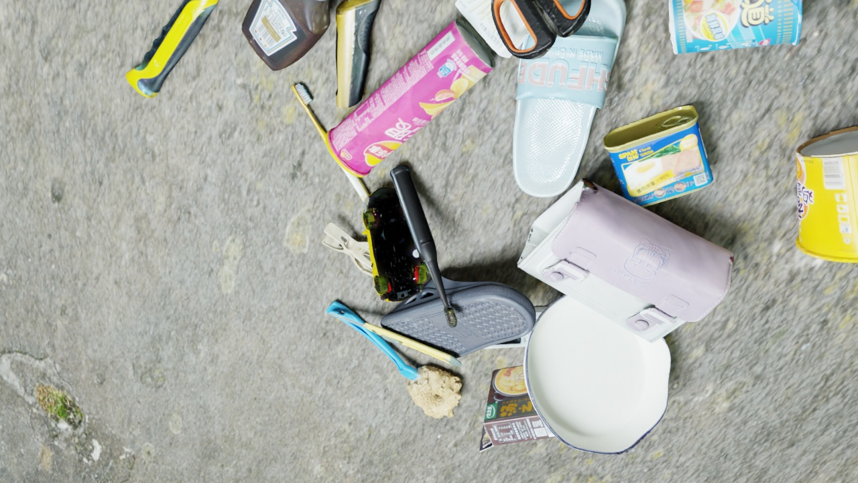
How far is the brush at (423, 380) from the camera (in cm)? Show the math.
Edges: (337, 300), (450, 417)
Physical size parallel to the image plane ~ 24.5 cm
Apparent size = sqrt((450 - 337)**2 + (417 - 300)**2) = 163 px
Focal length ~ 620 px
Depth = focal length * physical size / apparent size = 620 * 24.5 / 163 = 93.2 cm
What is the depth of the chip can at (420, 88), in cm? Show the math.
Edges: (336, 161), (479, 40)
Physical size parallel to the image plane ~ 21.7 cm
Apparent size = sqrt((479 - 336)**2 + (161 - 40)**2) = 187 px
Depth = focal length * physical size / apparent size = 620 * 21.7 / 187 = 71.9 cm
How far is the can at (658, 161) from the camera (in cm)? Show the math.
Edges: (614, 171), (703, 142)
Physical size parallel to the image plane ~ 10.5 cm
Apparent size = sqrt((703 - 614)**2 + (171 - 142)**2) = 94 px
Depth = focal length * physical size / apparent size = 620 * 10.5 / 94 = 69.3 cm
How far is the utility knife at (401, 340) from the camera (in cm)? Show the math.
Edges: (352, 322), (460, 364)
Physical size parallel to the image plane ~ 16.4 cm
Apparent size = sqrt((460 - 352)**2 + (364 - 322)**2) = 116 px
Depth = focal length * physical size / apparent size = 620 * 16.4 / 116 = 87.7 cm
